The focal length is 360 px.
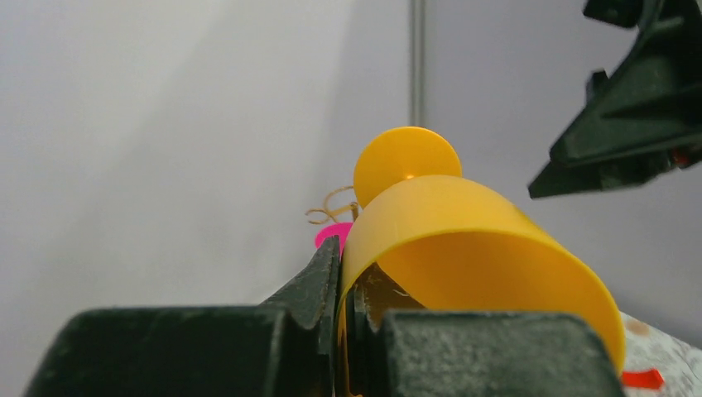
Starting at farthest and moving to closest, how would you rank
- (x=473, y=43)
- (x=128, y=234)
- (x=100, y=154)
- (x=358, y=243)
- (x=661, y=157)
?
(x=473, y=43) → (x=128, y=234) → (x=100, y=154) → (x=661, y=157) → (x=358, y=243)

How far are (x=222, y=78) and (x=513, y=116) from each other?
58.2 centimetres

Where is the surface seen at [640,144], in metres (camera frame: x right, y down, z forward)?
(0.155, -0.031, 0.190)

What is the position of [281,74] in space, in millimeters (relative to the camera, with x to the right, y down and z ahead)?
(-133, -240, 667)

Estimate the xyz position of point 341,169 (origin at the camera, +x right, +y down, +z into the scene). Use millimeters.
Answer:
(-27, -77, 853)

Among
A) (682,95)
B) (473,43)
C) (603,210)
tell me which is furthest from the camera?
(473,43)

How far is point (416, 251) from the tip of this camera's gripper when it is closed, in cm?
4.0

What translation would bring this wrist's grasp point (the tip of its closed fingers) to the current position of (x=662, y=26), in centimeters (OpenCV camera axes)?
(16.7, -11.2, 3.8)

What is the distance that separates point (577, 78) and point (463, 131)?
0.274 m

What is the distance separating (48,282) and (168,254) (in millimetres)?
170

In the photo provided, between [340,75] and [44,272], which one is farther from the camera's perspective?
[340,75]

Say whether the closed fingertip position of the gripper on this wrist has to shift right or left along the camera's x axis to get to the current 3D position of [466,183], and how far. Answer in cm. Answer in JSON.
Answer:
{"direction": "right", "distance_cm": 4.4}

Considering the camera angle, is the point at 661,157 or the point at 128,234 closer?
the point at 661,157

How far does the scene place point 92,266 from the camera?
1.856 feet

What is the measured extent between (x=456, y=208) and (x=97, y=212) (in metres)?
0.614

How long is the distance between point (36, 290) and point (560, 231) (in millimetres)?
966

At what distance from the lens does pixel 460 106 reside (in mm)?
838

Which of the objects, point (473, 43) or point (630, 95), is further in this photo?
point (473, 43)

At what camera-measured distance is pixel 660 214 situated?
62.0 cm

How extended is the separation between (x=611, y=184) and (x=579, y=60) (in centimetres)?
46.7

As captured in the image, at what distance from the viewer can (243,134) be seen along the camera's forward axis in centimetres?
65.9

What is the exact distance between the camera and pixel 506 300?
14.3 cm

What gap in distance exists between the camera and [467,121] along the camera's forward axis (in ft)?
2.764

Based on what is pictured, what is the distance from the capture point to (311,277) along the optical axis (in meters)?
0.098

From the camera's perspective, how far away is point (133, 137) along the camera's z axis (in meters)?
0.541

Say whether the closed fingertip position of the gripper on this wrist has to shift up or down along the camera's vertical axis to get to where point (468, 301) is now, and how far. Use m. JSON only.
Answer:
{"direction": "down", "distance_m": 0.025}

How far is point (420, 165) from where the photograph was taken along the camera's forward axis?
238 mm
